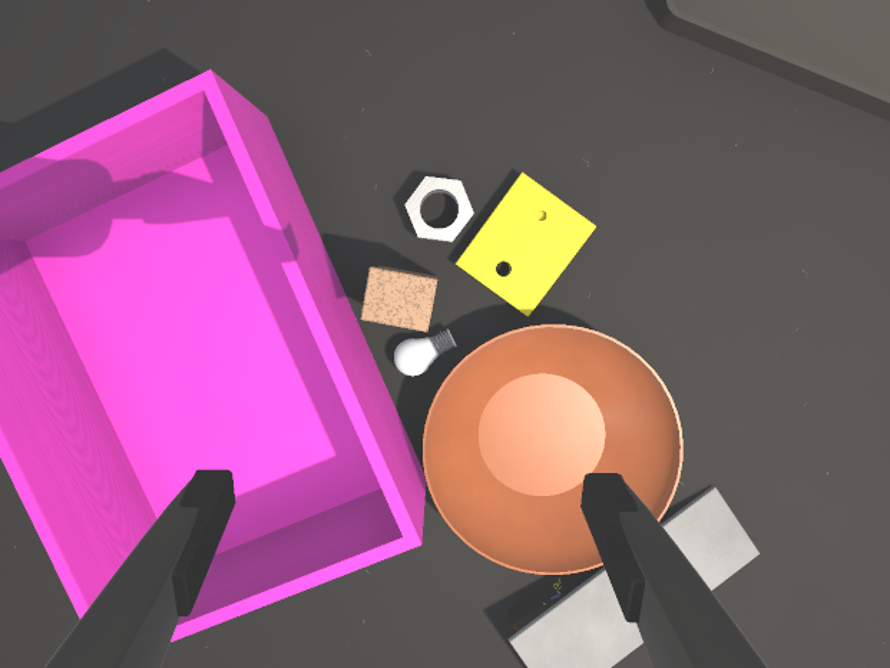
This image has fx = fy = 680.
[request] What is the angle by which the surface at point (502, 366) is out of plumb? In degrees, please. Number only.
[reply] 49
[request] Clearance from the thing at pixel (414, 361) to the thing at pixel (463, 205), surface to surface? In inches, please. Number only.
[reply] 2.2
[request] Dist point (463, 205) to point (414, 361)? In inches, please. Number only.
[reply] 4.1
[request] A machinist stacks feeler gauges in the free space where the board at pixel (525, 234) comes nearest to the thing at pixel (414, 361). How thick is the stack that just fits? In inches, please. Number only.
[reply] 1.5
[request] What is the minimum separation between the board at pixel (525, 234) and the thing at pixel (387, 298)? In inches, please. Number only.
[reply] 0.5
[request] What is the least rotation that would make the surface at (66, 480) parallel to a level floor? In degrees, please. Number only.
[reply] 90
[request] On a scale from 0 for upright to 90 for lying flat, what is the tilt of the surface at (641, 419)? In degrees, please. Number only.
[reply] 45
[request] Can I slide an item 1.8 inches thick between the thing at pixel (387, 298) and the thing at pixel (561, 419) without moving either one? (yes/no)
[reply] no
